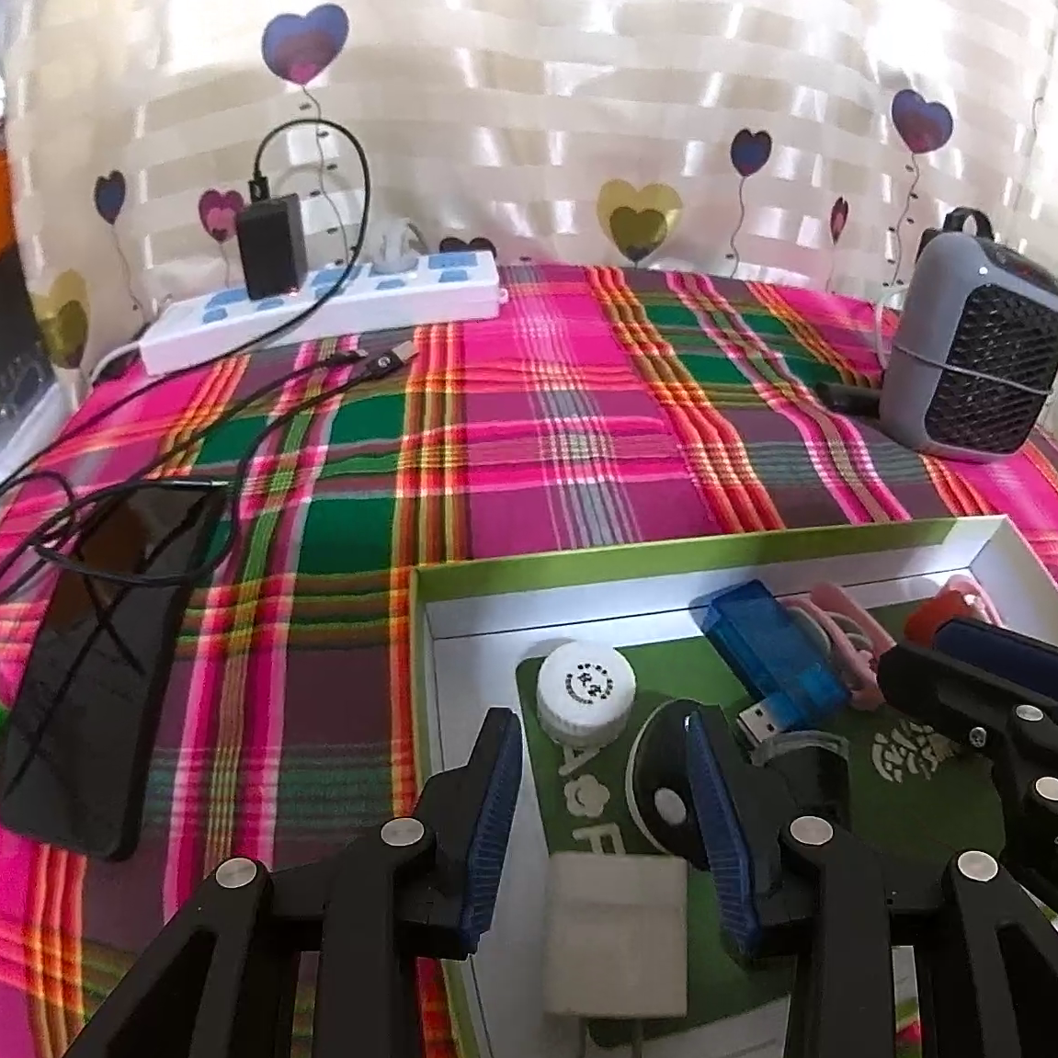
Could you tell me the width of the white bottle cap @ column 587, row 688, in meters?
0.027
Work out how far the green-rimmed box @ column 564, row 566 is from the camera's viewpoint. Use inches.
6.4
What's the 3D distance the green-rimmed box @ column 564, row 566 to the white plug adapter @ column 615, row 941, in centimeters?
10.2
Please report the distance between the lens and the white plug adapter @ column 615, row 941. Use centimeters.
10.7
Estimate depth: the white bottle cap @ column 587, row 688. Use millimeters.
151
